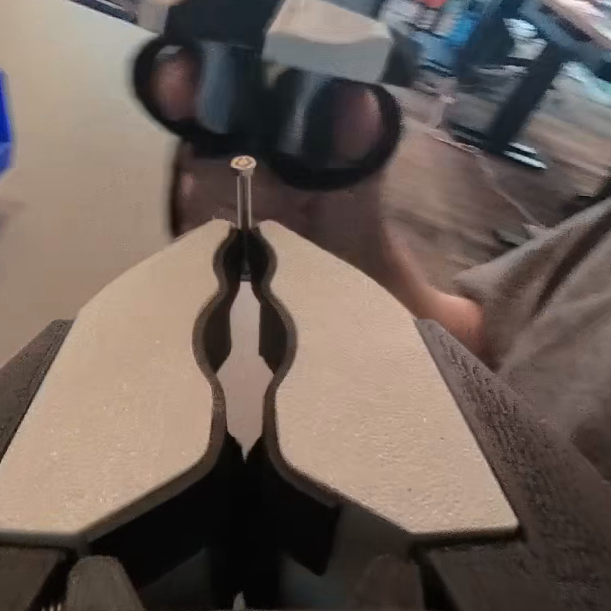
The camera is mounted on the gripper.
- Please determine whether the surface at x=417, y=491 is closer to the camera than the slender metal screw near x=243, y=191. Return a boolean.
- True
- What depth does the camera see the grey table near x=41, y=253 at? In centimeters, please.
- 41.6 centimeters
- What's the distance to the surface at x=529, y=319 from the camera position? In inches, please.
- 15.1 inches
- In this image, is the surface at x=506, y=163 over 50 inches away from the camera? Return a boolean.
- True
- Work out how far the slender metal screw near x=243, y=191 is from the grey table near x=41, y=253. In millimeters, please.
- 347 millimeters
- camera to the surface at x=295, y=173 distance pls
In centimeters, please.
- 19.1 centimeters
